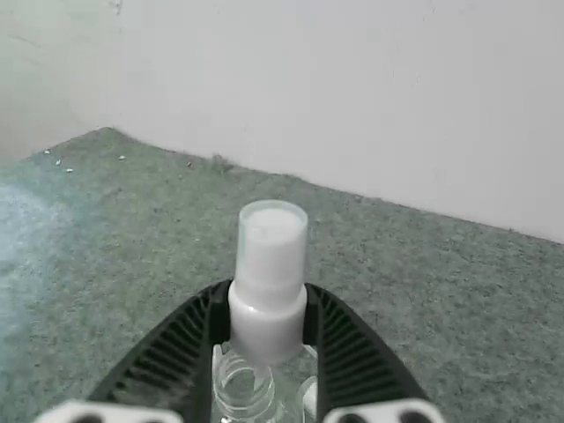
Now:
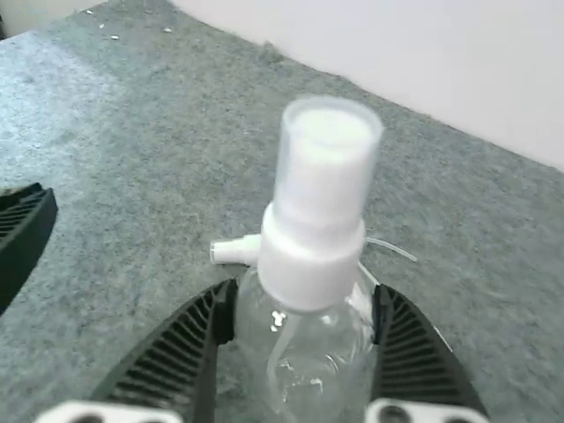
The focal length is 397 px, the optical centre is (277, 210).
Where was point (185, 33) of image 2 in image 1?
[139, 158]
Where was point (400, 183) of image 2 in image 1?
[360, 267]
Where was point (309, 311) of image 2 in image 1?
moved
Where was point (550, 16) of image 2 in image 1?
[463, 89]
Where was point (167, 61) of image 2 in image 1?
[120, 184]
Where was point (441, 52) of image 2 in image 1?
[374, 138]
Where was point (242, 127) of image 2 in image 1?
[193, 234]
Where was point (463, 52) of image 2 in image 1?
[394, 135]
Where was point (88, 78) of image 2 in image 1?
[38, 210]
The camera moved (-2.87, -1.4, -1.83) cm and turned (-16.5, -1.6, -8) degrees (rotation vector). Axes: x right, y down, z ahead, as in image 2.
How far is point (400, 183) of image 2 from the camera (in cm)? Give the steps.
Match in image 1: (360, 267)
Lens distortion: small
With the camera's turn undone = (360, 267) rotated by (16.5, 1.6, 8) degrees = (371, 164)
Shift in x = 371 - 400 = -29 px
Pixels from centre = 371 - 277 = 94 px
Depth = (focal length * move right - pixels from centre * move ahead) / shift = (397 * (-2.87) - 94 * (-1.83)) / (-29) = (-1139.39 - (-172.02)) / (-29) = -967.37 / (-29) = 33.4 cm
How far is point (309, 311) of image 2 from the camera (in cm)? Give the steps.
Match in image 1: it moved, so can't triangulate
Depth by eye: about 11.6 cm
